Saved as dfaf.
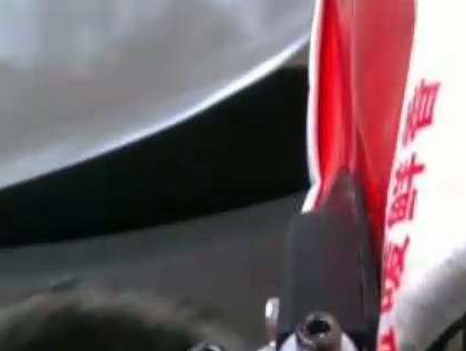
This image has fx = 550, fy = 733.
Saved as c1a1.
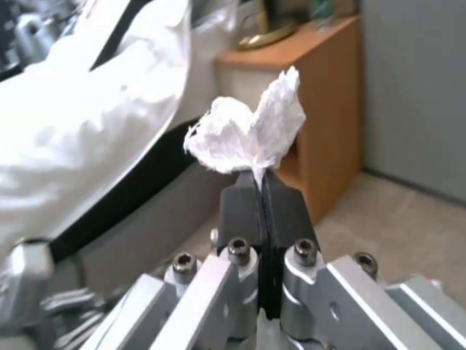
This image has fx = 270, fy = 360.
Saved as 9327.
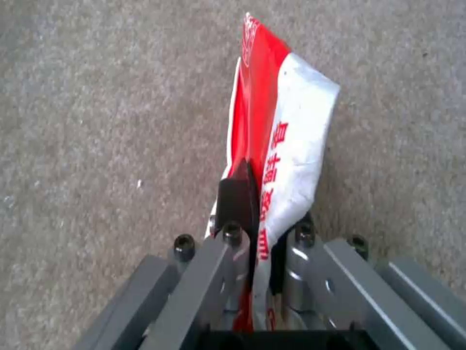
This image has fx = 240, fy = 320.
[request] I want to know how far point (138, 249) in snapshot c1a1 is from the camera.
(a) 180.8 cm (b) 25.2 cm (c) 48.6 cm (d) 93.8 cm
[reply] d
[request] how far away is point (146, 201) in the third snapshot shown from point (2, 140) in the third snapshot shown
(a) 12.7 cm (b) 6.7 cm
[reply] a
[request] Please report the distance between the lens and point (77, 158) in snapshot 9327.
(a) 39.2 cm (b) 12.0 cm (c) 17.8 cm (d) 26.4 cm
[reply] c
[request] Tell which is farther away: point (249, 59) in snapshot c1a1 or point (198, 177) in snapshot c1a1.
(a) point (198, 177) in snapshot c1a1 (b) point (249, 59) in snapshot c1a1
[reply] a
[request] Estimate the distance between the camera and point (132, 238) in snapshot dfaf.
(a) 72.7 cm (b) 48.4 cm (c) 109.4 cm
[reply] a
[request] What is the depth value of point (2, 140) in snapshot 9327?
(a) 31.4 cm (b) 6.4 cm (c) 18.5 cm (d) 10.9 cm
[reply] c
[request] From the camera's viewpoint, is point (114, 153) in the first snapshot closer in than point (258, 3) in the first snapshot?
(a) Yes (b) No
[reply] b
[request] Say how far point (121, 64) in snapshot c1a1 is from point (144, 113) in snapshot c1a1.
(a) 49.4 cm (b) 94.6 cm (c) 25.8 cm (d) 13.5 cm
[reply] d
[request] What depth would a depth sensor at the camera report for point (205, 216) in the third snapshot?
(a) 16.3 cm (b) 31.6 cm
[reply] a
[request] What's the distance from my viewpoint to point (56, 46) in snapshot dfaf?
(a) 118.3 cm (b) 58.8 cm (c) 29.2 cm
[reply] b
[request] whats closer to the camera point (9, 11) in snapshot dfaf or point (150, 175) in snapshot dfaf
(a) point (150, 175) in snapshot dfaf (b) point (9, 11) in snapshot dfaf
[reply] b
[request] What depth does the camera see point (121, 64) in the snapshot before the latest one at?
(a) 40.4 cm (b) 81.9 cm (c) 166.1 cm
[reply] b
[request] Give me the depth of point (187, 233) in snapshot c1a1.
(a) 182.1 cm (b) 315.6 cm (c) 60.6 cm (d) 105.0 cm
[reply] d
